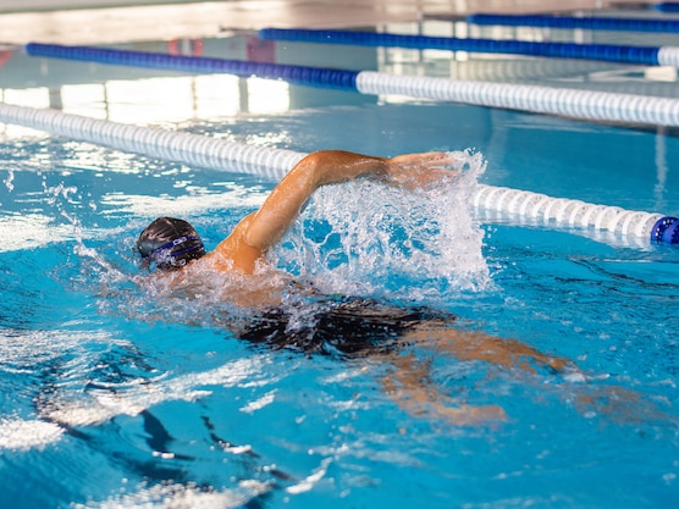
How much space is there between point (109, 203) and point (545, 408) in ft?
9.93

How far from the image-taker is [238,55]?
34.9ft

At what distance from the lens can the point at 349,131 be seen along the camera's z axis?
6752 millimetres

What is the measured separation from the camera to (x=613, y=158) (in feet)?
19.3

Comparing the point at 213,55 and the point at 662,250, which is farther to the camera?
the point at 213,55

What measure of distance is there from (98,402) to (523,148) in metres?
3.84

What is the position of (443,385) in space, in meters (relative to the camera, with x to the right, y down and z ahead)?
(0.26, 0.33, 2.76)

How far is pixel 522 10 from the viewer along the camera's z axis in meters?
14.2

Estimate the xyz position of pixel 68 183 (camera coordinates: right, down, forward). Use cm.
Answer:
(-139, -36, 564)

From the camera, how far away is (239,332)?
3.17 metres

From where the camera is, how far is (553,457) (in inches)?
99.6

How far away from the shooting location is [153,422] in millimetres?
2784

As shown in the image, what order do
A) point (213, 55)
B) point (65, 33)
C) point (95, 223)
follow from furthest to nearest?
point (65, 33) → point (213, 55) → point (95, 223)

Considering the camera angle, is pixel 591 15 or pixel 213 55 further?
pixel 591 15

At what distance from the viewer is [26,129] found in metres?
7.27

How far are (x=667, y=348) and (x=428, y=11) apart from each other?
11.9 meters

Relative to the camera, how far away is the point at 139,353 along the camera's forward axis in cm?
326

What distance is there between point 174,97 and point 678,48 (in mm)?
4167

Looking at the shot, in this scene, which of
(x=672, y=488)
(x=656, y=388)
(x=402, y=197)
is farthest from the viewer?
(x=402, y=197)

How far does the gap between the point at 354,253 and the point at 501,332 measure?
3.33ft

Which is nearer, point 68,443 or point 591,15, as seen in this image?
point 68,443

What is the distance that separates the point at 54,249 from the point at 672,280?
2.39m

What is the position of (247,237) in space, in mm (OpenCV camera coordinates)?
(-270, -50, 3217)
